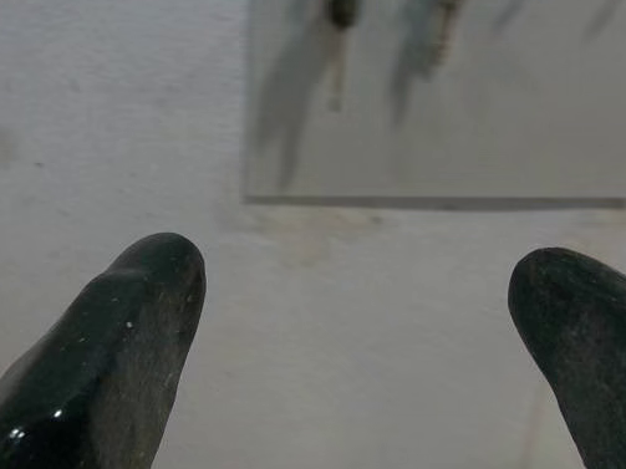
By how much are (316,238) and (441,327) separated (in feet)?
0.424

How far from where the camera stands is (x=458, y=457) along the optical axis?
0.451 metres

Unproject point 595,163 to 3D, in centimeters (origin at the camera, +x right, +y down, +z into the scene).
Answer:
(20.0, -5.0, 35.0)

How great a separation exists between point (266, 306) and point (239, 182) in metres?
0.094

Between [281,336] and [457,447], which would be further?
[457,447]

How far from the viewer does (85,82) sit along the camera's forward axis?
0.916 feet

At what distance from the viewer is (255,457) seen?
16.20 inches

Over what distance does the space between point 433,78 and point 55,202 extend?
9.42 inches

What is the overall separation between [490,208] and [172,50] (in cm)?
23.2

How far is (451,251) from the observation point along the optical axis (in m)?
0.364

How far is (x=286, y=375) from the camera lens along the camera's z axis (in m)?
0.384

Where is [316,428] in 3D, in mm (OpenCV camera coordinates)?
(3, 156, 410)

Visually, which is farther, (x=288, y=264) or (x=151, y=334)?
(x=288, y=264)

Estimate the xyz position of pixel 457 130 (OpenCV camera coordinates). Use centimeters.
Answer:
(9.3, -6.7, 32.0)

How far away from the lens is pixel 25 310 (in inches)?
12.94

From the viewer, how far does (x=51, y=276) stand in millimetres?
322

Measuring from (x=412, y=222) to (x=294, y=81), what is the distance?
12.6 cm

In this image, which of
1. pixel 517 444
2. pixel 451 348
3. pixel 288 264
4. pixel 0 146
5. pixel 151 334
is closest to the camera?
pixel 151 334

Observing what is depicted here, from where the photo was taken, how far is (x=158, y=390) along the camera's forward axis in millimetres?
80

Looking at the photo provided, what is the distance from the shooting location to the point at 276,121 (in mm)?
302

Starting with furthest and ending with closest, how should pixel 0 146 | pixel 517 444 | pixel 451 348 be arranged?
pixel 517 444
pixel 451 348
pixel 0 146

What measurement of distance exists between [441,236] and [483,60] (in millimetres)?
122
